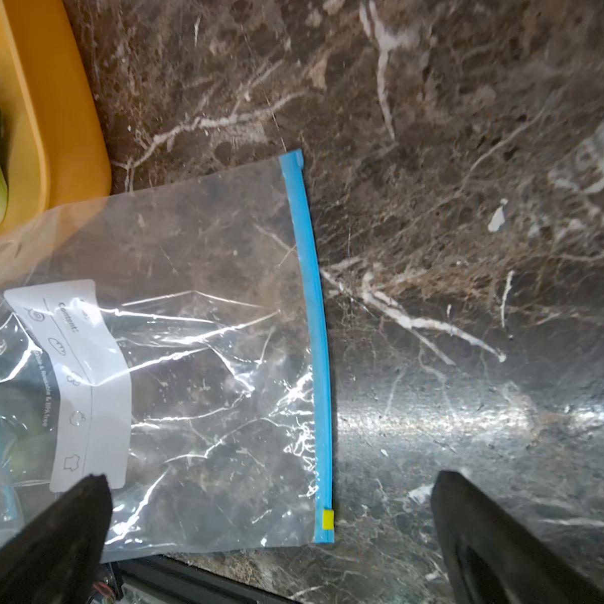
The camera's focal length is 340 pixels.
| L/R of the blue zip strip at (290, 160) w.r.t. gripper | right |
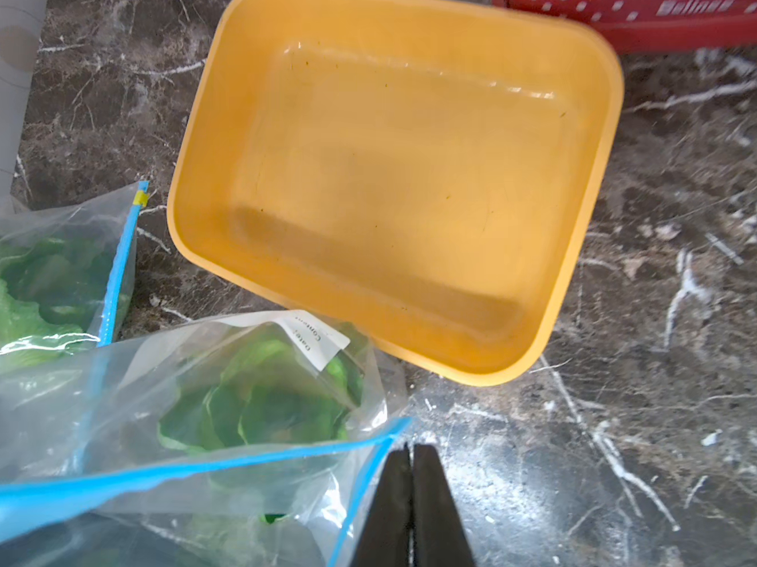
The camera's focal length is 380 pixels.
| L/R of the yellow tray at (398, 138) w.r.t. gripper | left |
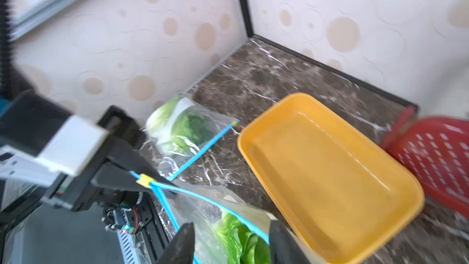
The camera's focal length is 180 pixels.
| L/R of the yellow tray at (345, 194) w.r.t. gripper | right |
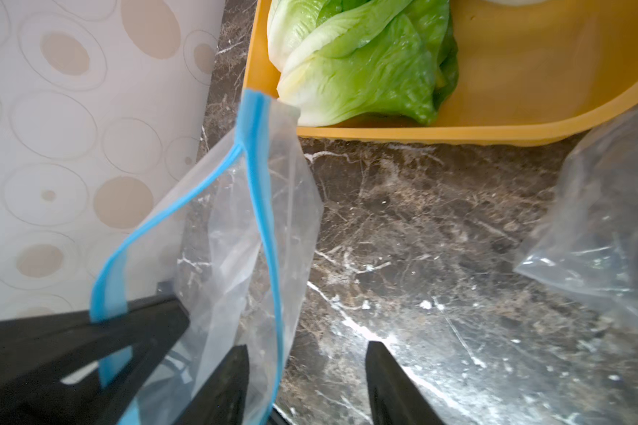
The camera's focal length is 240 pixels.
| L/R of the shallow orange plastic tray at (559, 61) w.r.t. gripper | right |
